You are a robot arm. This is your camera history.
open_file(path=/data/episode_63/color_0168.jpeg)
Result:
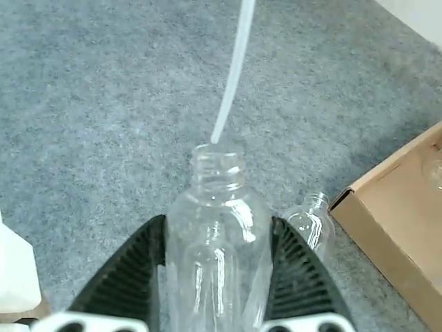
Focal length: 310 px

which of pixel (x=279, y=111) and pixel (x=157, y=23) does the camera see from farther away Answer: pixel (x=157, y=23)
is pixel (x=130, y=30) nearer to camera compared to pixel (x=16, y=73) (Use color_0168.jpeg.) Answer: Nope
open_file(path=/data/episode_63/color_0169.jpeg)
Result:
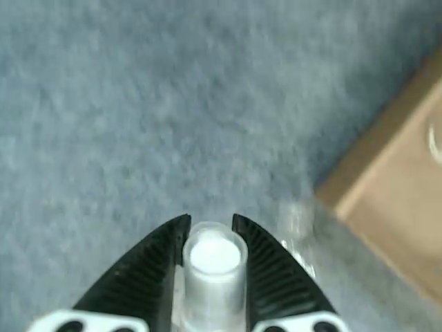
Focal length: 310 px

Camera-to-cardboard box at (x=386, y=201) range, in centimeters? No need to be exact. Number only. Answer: 18
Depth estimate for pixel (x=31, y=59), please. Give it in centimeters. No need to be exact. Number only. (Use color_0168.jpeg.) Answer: 31
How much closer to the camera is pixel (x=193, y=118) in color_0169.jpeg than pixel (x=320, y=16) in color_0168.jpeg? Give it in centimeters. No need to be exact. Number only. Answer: 22
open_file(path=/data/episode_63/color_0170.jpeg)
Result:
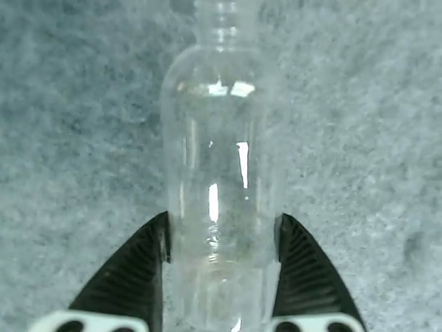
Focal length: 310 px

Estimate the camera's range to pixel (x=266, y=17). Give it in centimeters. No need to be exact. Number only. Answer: 11
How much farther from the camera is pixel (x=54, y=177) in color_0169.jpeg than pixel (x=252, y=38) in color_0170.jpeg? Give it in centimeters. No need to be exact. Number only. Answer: 8
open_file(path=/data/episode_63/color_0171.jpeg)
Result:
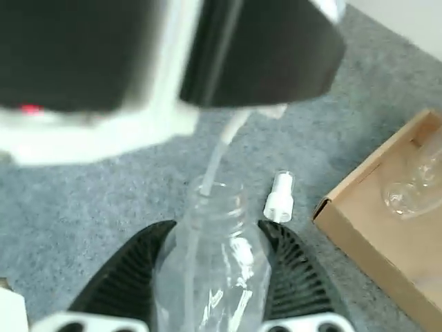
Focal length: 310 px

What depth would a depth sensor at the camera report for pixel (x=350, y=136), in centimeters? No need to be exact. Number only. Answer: 32
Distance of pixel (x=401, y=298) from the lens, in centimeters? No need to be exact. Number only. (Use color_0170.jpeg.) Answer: 15
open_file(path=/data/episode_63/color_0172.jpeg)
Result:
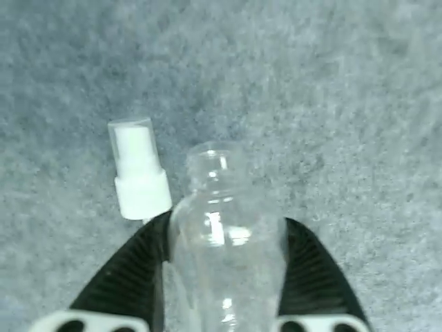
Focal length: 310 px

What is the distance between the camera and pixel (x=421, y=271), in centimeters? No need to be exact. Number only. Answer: 17
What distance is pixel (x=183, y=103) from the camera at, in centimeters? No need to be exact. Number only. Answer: 14
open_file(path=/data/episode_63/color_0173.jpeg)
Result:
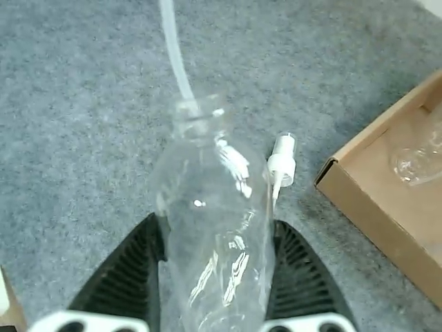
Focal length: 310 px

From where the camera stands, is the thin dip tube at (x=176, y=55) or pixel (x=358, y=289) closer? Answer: pixel (x=358, y=289)
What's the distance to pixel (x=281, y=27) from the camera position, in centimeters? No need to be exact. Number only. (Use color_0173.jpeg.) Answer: 34
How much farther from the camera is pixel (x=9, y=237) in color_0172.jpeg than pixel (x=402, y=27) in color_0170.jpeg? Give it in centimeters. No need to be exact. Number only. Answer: 5
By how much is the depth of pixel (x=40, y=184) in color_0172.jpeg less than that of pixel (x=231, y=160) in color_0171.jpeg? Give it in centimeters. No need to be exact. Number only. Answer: 14
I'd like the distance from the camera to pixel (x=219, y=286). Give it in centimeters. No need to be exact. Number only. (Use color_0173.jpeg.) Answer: 13
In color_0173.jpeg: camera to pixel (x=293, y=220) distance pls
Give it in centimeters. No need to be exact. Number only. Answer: 23
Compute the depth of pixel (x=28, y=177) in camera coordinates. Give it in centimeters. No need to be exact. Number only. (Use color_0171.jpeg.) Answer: 27
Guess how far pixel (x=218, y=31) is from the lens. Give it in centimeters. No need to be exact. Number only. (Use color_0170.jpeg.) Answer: 11
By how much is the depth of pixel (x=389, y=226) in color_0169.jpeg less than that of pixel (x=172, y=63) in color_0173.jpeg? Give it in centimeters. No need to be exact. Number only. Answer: 12
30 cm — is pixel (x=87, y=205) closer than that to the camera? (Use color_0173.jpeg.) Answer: Yep
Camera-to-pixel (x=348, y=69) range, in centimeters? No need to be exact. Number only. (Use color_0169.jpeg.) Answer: 18
